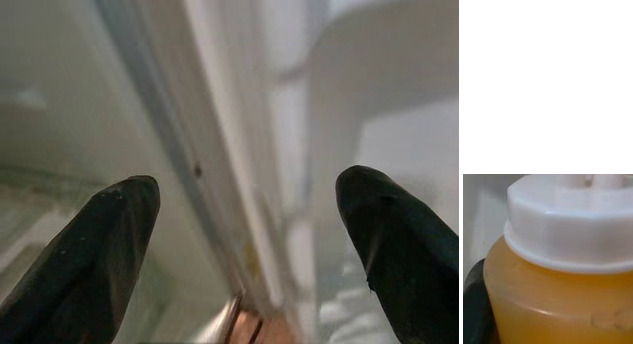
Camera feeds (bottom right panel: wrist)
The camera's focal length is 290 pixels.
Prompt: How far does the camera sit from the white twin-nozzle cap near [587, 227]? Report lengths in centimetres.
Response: The depth is 5.2 cm.

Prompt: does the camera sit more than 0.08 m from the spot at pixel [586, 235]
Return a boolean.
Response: false

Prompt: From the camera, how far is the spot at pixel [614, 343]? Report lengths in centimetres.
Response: The depth is 5.5 cm.

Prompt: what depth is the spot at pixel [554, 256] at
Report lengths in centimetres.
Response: Somewhere near 5.7 cm.

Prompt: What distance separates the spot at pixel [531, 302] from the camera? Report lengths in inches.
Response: Around 2.2 in.

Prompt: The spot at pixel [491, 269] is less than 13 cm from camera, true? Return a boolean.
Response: true

